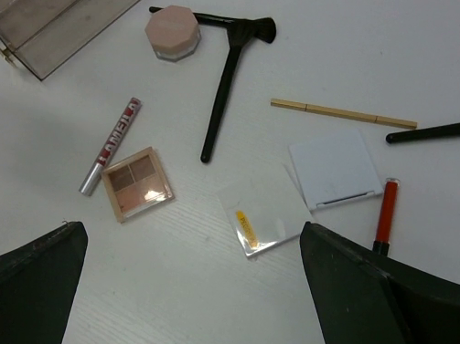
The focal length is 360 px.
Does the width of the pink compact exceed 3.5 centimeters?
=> yes
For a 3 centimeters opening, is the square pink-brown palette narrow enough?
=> no
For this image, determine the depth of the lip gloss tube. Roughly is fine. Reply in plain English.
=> By my estimate, the lip gloss tube is 43 centimeters from the camera.
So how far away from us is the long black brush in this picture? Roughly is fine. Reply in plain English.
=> Along the camera's viewing axis, the long black brush is 42 centimeters out.
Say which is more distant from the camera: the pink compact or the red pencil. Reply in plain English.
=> Between the red pencil and the pink compact, the one that lies farther from the camera is the pink compact.
